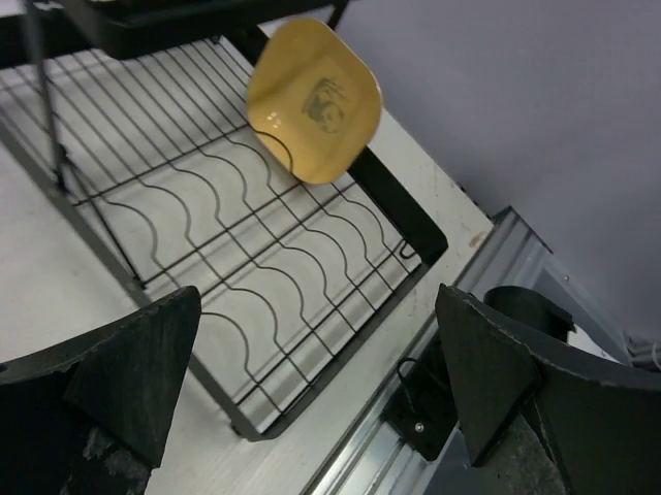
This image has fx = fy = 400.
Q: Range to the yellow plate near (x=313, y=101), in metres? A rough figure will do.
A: Roughly 0.43 metres.
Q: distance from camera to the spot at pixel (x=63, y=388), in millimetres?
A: Roughly 73 millimetres.
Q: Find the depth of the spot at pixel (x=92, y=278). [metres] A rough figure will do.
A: Roughly 0.34 metres.
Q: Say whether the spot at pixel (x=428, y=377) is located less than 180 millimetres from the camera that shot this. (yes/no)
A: No.
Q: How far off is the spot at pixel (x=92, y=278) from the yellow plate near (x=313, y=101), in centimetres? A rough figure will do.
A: Roughly 28 centimetres.
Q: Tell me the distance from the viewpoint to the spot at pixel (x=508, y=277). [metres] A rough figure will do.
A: Roughly 0.55 metres.
